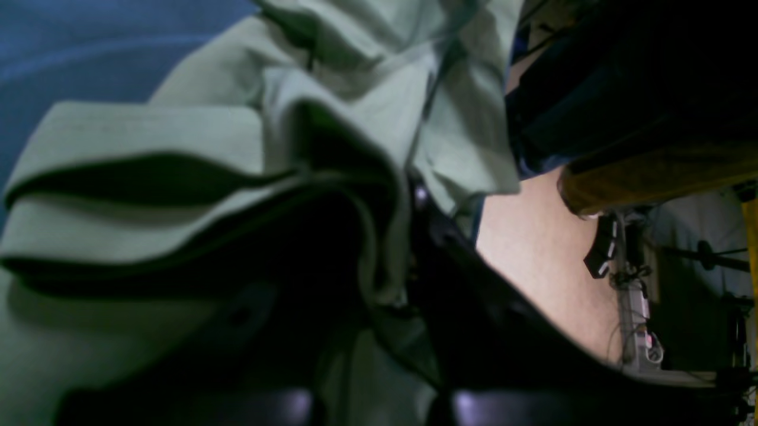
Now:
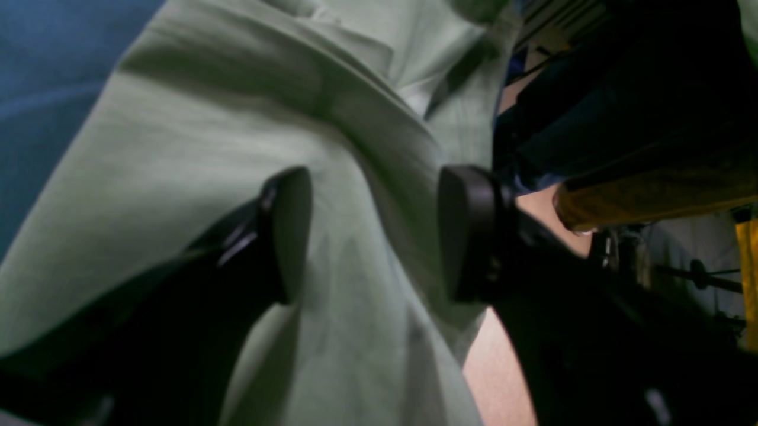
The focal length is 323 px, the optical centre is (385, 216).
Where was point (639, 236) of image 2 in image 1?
[645, 219]
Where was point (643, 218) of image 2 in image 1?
[651, 198]
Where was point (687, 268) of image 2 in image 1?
[694, 249]
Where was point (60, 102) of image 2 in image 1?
[76, 60]
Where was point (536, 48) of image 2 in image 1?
[539, 26]
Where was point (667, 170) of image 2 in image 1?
[673, 149]
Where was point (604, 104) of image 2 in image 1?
[609, 80]
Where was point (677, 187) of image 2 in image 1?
[684, 166]
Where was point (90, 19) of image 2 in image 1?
out of view
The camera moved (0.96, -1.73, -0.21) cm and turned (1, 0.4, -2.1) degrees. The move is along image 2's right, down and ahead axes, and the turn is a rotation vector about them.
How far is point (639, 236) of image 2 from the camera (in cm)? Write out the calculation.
Same point in image 1: (645, 219)
Lens distortion: small
With the camera's turn undone = (645, 219) rotated by (-1, -0.4, 2.1) degrees = (641, 234)
Parallax in x = 641 - 639 = 2 px, too small to triangulate
Estimated depth ≈ 175.4 cm
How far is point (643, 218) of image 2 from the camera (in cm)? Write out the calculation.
Same point in image 1: (651, 198)
Lens distortion: small
With the camera's turn undone = (651, 198) rotated by (-1, -0.4, 2.1) degrees = (647, 213)
Parallax in y = 213 - 218 = -5 px, too small to triangulate
Estimated depth ≈ 129.9 cm
